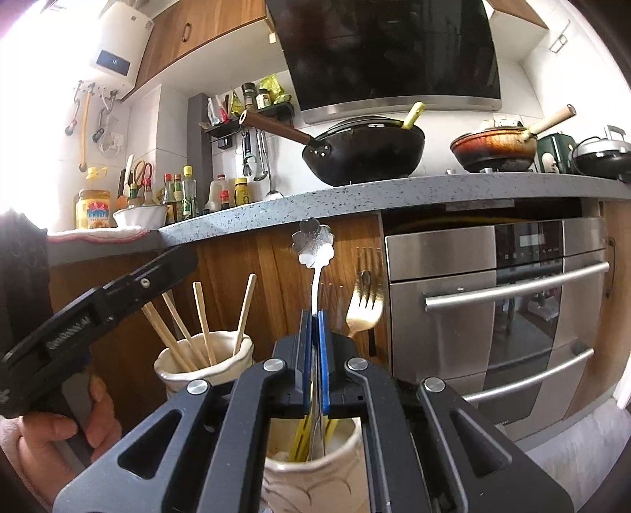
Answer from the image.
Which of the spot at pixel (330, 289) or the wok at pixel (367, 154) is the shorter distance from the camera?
spot at pixel (330, 289)
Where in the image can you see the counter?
(394, 190)
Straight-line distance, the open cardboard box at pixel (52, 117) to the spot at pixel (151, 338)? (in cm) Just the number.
not in frame
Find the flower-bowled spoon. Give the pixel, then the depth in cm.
(314, 253), 14.6 cm
